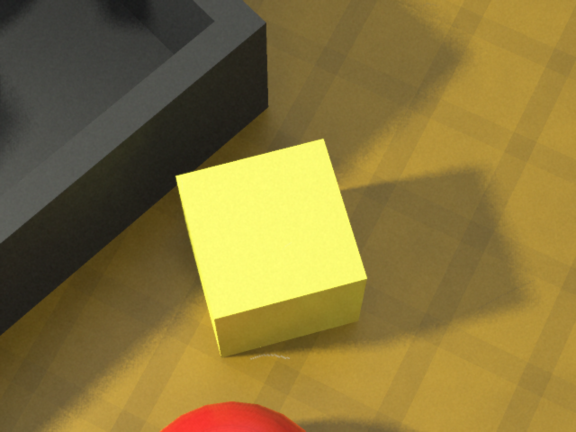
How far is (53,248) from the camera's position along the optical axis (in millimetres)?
491

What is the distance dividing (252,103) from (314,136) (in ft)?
0.10

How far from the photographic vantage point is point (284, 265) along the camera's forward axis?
1.531 feet

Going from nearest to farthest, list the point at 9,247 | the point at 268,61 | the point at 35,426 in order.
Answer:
the point at 9,247 → the point at 35,426 → the point at 268,61

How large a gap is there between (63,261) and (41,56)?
102 millimetres

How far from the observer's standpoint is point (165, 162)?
1.675 ft

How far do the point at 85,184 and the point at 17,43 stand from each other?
119 mm

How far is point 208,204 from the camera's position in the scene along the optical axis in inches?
18.70

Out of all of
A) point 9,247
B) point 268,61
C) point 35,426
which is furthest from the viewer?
point 268,61

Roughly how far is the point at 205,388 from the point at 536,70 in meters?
0.20

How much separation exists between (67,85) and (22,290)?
10.2 cm

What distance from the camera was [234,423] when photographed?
0.44m

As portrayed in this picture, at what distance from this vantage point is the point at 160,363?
0.51m

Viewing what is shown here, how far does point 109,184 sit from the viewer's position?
1.592 ft

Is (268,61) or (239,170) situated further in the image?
(268,61)

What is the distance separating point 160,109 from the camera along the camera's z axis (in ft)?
1.54

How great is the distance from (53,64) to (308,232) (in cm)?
15.6

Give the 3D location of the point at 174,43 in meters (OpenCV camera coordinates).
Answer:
(-0.049, -0.074, 0.546)

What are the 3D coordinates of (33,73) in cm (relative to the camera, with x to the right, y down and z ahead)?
(-11.0, -6.2, 55.4)

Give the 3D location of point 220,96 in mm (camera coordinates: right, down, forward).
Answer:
(-27, -47, 502)

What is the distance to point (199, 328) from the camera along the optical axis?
0.52 metres

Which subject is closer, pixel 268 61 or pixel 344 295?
pixel 344 295
